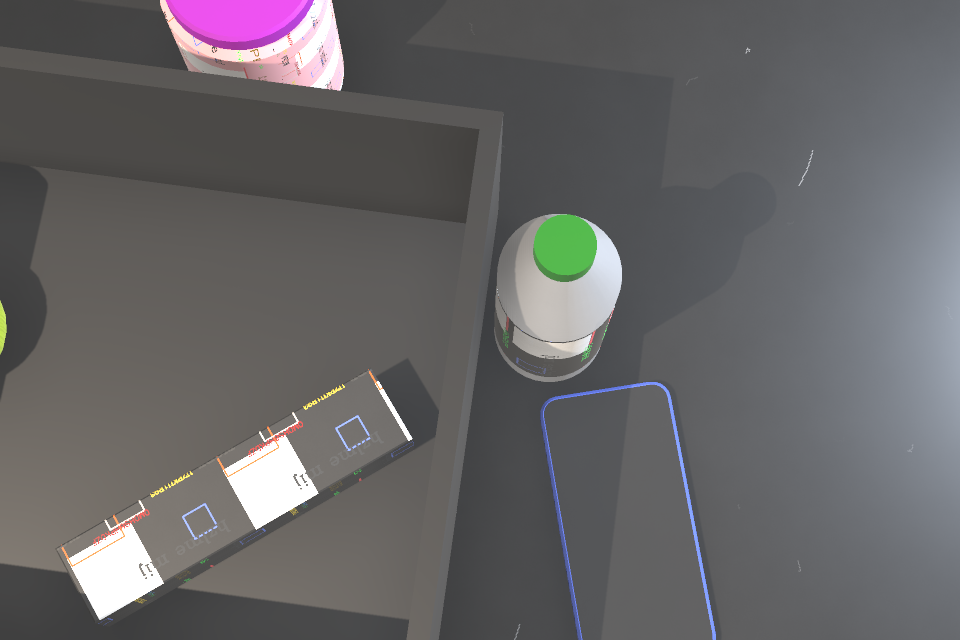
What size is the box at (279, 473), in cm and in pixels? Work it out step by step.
Actual size ≈ 19.4 cm
Edge pixels: (77, 590), (393, 408)
Size in the image = sqrt((393 - 77)^2 + (590 - 408)^2) = 365 px
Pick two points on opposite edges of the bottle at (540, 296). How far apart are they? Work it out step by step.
Actual size ≈ 6.0 cm
Edge pixels: (496, 294), (615, 301)
Size in the image = sqrt((615 - 496)^2 + (301 - 294)^2) = 119 px
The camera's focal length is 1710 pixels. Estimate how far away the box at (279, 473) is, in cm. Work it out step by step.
Depth = focal length * actual size / size in the image = 1710 * 19.4 / 365 = 90.9 cm
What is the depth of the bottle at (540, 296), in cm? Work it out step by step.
Depth = focal length * actual size / size in the image = 1710 * 6.0 / 119 = 86.2 cm
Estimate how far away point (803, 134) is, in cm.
101.0
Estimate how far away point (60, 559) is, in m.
0.95
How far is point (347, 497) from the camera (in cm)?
95.7
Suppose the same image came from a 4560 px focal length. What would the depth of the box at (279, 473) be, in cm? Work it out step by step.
Depth = focal length * actual size / size in the image = 4560 * 19.4 / 365 = 242.4 cm
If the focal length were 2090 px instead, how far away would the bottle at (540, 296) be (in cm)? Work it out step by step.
Depth = focal length * actual size / size in the image = 2090 * 6.0 / 119 = 105.4 cm
